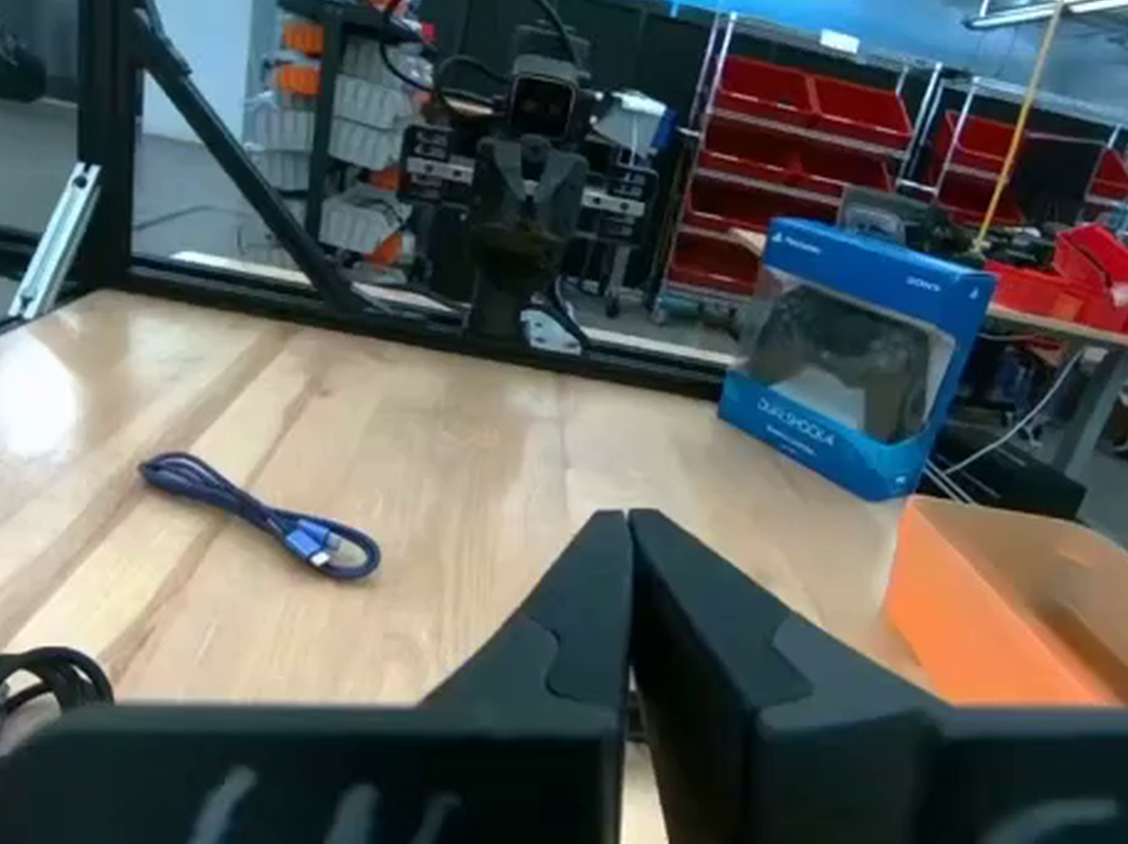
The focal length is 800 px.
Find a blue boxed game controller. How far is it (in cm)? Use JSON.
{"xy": [867, 312], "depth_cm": 61.4}
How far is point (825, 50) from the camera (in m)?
4.331
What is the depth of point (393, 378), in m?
0.649
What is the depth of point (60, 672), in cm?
26.9
